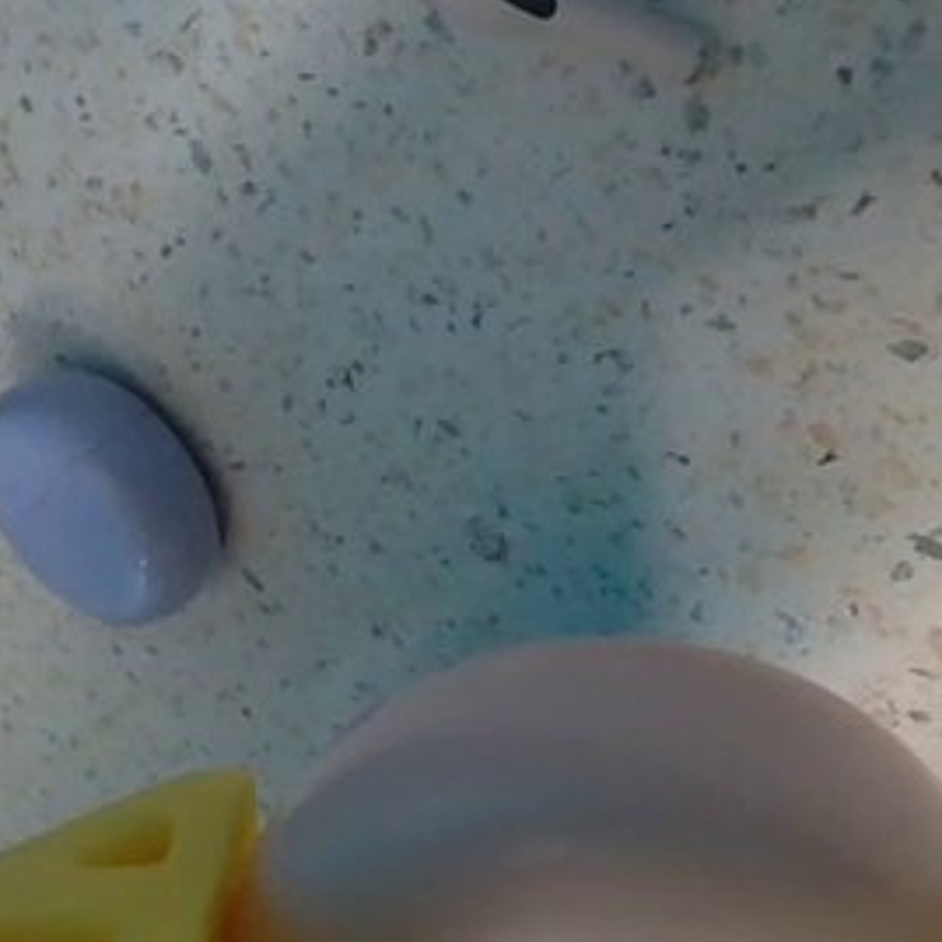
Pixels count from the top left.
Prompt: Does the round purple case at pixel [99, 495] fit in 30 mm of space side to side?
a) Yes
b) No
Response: b

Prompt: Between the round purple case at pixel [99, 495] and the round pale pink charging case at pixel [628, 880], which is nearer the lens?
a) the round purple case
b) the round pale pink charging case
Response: b

